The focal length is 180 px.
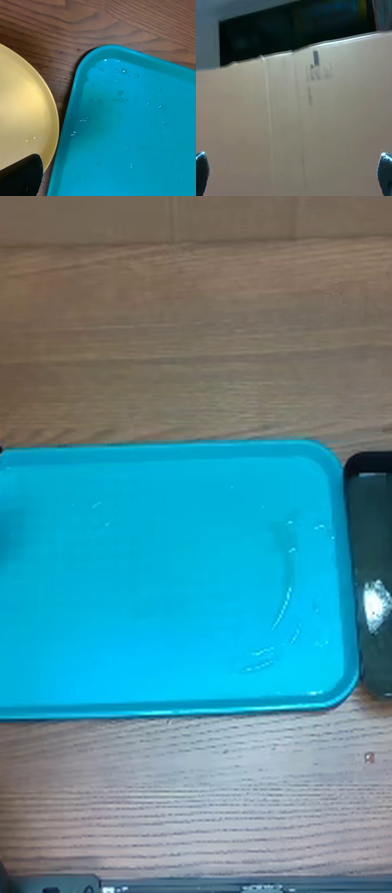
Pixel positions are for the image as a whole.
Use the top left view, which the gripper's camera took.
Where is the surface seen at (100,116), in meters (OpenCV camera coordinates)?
(0.004, 0.024, 0.249)

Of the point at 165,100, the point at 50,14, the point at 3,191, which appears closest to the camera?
the point at 3,191

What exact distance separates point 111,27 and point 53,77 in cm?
9.7

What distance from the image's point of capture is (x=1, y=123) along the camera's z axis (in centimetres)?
22.5

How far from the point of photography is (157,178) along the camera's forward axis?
0.908 ft

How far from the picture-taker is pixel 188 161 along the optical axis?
285 mm

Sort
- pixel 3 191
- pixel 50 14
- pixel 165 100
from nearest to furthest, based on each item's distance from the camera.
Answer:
pixel 3 191, pixel 50 14, pixel 165 100

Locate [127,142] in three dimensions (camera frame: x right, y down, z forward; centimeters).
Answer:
(4.3, 6.4, 26.0)

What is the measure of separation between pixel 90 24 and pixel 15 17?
8.3 cm

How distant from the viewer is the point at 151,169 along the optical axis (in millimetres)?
273

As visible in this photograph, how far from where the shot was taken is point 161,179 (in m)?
0.28

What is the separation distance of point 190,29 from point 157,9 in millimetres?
62

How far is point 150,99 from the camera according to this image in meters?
0.26

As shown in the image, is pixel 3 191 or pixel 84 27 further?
pixel 84 27

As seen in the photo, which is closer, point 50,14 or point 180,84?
point 50,14

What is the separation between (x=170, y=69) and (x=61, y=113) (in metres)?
0.16

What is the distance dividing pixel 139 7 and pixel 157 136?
0.615 ft

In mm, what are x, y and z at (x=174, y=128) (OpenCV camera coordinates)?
(121, 48, 274)

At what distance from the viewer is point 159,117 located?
0.27 m

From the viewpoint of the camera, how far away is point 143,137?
0.869 ft

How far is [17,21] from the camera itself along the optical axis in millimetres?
223

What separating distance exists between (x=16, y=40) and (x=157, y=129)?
21.7 cm

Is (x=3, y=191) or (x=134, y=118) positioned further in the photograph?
(x=134, y=118)
